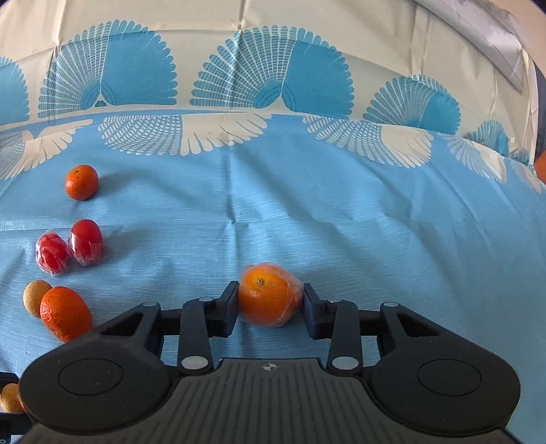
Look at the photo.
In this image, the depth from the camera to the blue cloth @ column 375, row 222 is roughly 22.5 centimeters.
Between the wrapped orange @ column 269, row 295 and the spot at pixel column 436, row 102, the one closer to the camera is the wrapped orange @ column 269, row 295.
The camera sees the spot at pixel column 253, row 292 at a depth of 11.8 centimeters.
